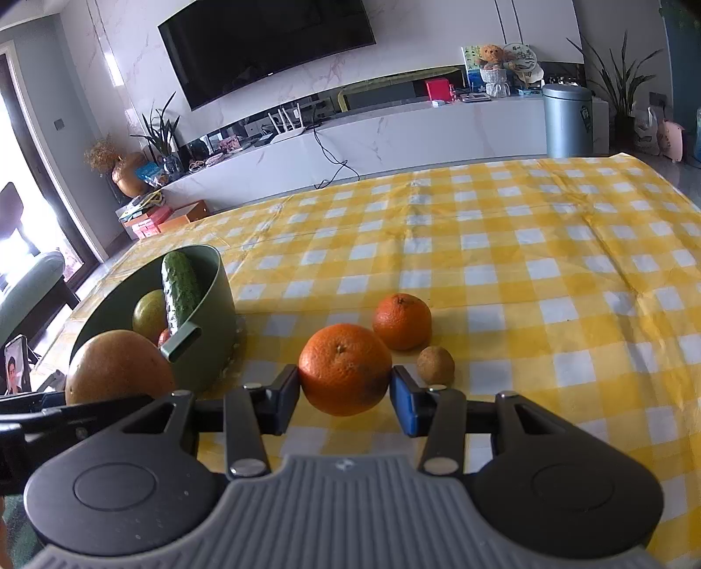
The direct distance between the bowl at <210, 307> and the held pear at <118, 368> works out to 13.2cm.
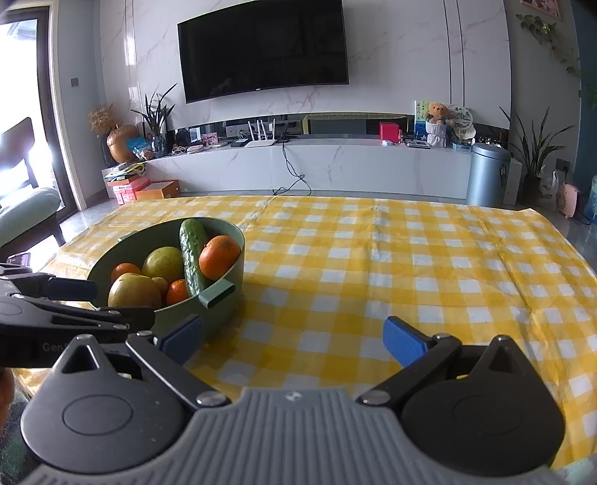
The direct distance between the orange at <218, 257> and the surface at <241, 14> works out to 196.8cm.
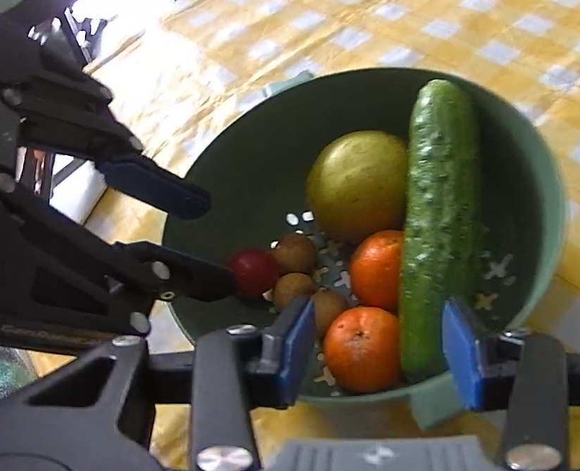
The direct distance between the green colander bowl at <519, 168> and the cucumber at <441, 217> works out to 5.5cm.
